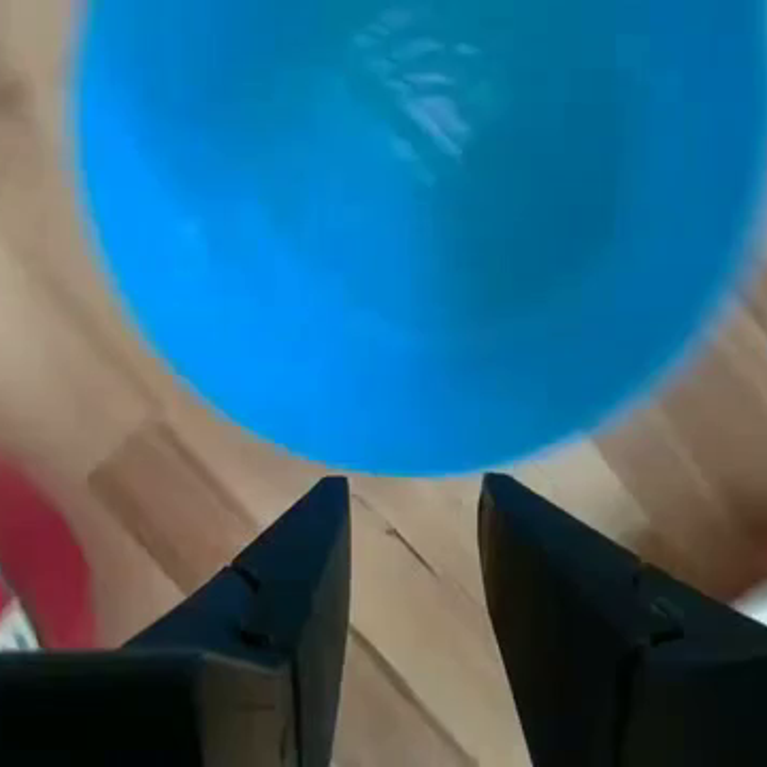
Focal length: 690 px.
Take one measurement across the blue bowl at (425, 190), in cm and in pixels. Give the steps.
True size ≈ 12.5 cm
Edge pixels: (99, 237), (748, 237)
Size in the image = 748 − 99 = 649 px
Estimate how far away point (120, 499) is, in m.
0.216
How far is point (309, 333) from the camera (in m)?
0.165
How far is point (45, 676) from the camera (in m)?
0.034
